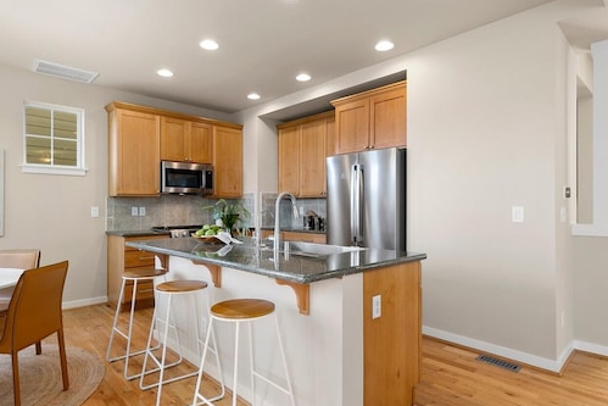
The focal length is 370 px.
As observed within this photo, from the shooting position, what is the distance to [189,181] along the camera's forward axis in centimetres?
510

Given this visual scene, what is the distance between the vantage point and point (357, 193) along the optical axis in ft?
12.4

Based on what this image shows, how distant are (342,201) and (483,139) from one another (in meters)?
1.48

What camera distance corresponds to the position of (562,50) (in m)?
2.85

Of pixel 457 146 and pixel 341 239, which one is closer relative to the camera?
pixel 457 146

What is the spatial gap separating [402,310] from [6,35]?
395cm

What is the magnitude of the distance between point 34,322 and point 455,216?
3202mm

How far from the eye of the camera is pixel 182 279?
288cm

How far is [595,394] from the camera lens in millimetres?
2389

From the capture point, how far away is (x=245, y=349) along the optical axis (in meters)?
2.30

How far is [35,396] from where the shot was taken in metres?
2.30

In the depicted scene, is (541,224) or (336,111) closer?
(541,224)

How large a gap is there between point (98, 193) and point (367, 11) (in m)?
3.78

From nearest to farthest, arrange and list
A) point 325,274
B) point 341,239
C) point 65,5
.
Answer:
point 325,274, point 65,5, point 341,239

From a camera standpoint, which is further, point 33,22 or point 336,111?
point 336,111

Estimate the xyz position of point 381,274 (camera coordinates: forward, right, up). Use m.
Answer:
(1.95, 0.41, -0.38)

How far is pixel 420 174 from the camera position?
3517 millimetres

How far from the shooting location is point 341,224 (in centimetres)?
398

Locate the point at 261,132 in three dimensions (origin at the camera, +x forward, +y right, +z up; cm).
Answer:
(561, -66, 108)

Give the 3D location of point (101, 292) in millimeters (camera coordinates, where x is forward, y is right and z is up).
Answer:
(4581, -2563, -1128)

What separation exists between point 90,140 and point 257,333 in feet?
12.1

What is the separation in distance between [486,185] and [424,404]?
1.78 m

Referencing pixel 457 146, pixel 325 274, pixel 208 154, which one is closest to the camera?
pixel 325 274
